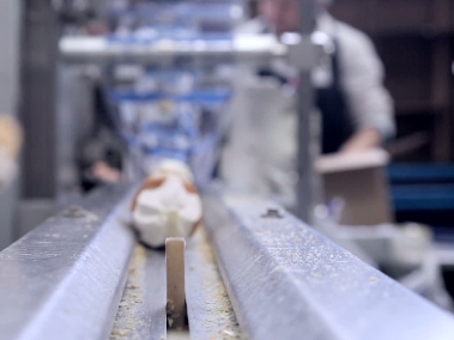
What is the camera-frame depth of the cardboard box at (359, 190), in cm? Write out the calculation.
Edges: (354, 151), (354, 225)
True size parallel to the image plane: about 21.3 cm
Apparent size = 225 - 151 = 74 px
Focal length: about 610 px
Depth = focal length * true size / apparent size = 610 * 21.3 / 74 = 175.6 cm
